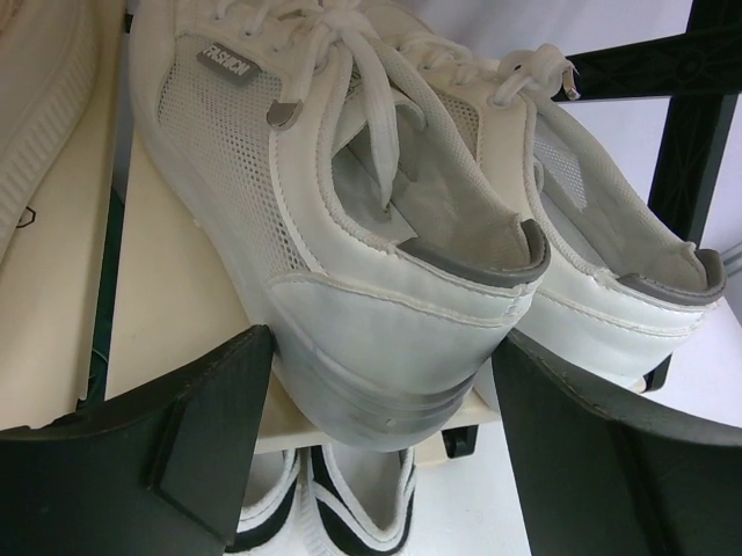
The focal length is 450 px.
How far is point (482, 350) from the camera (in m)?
0.122
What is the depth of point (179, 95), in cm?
15.5
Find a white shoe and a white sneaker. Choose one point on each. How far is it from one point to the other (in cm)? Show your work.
White shoe: pixel (627, 290), depth ≈ 13.0 cm
White sneaker: pixel (387, 277), depth ≈ 10.9 cm
Difference across the image ≈ 7.0 cm
Depth difference = 13.0 − 10.9 = 2.1 cm
Total distance = √(difference across the image² + depth difference²) = √(7.0² + 2.1²) = 7.3 cm
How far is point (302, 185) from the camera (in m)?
0.119
